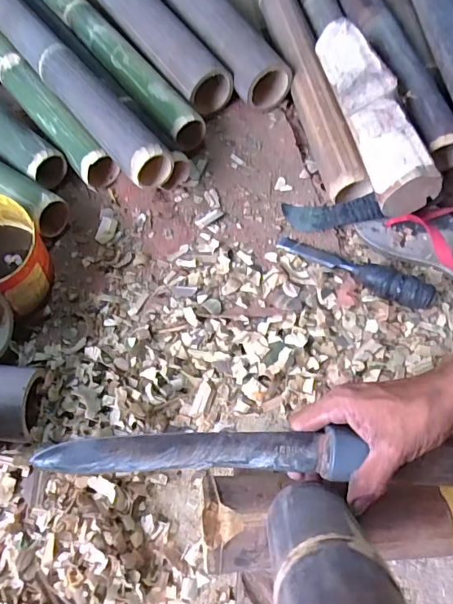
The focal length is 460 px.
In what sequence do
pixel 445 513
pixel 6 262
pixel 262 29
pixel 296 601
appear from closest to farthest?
pixel 296 601
pixel 445 513
pixel 6 262
pixel 262 29

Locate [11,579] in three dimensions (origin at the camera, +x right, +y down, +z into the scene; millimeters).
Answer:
(-209, 270, 438)

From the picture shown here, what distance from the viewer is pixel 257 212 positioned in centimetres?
63.9

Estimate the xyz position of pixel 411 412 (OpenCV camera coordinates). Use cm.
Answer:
(12.8, 7.7, 32.3)

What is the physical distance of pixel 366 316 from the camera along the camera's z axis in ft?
1.86

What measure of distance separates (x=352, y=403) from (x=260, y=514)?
131 millimetres

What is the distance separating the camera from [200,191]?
65.8cm

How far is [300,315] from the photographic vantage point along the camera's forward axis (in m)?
0.56

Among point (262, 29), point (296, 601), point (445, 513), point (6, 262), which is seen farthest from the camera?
point (262, 29)

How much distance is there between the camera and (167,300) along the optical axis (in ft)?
1.91

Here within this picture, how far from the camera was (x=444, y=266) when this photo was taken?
57.6 cm

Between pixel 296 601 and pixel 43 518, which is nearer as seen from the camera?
pixel 296 601

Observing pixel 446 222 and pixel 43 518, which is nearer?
pixel 43 518

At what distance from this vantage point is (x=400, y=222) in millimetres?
605

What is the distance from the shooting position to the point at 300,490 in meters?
0.35

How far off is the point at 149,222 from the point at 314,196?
9.14 inches

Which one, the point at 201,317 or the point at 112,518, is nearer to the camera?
the point at 112,518

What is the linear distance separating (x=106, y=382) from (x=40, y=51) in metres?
0.51

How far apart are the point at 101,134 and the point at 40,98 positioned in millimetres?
183

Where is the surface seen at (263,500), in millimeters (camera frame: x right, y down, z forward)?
(32, 171, 396)

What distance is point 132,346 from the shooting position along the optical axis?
0.54 meters

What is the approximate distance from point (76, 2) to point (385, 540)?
0.92 m

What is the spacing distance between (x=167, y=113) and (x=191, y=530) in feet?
1.76
